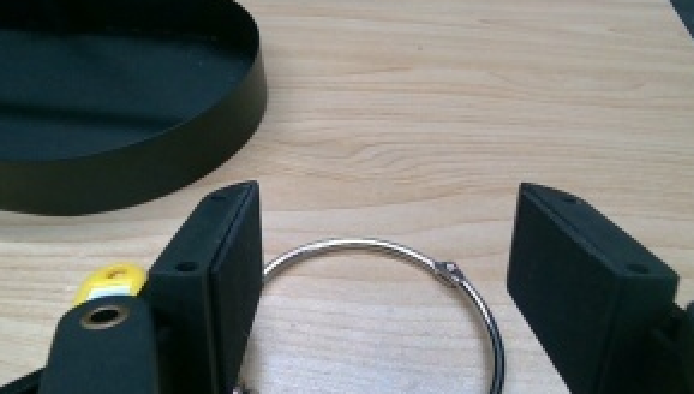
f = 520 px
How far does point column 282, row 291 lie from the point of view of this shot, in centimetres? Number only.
18.1
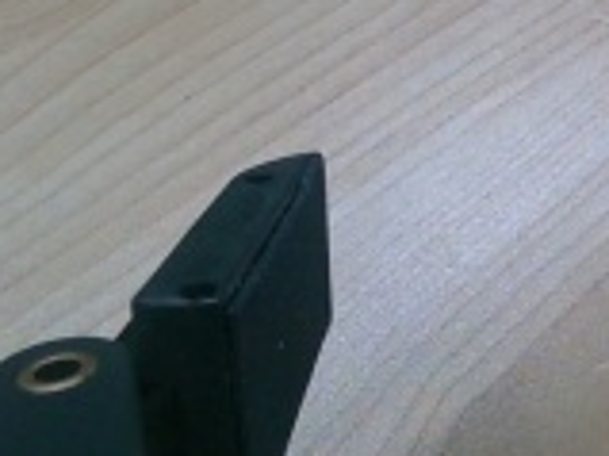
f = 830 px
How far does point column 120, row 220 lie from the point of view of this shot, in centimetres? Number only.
16.0
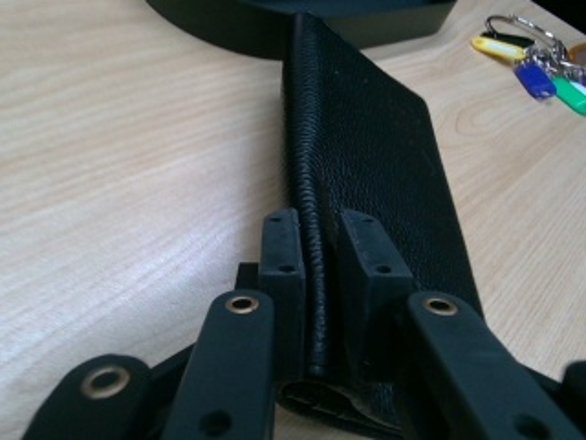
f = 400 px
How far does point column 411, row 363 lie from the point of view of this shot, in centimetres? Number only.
7.2
